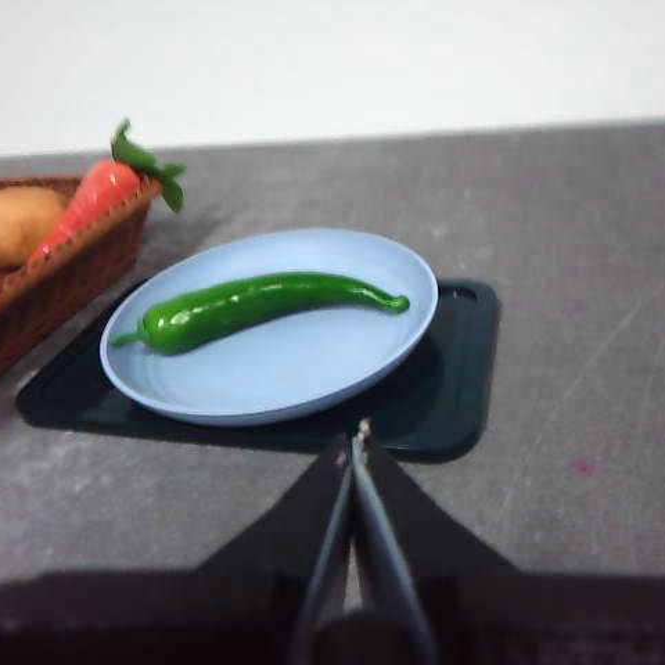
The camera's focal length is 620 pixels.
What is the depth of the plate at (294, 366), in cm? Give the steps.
Physical size ≈ 19.0 cm
Edges: (104, 369), (436, 286)
Apparent size = √((436 − 104)² + (369 − 286)²) = 342 px
Distance = focal length × physical size / apparent size = 620 × 19.0 / 342 = 34.4 cm
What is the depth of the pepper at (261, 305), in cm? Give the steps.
Physical size ≈ 14.3 cm
Edges: (137, 328), (373, 286)
Apparent size = √((373 − 137)² + (328 − 286)²) = 240 px
Distance = focal length × physical size / apparent size = 620 × 14.3 / 240 = 36.9 cm
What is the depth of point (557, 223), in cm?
48.3
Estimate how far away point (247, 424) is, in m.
0.30
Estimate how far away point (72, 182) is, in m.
0.52
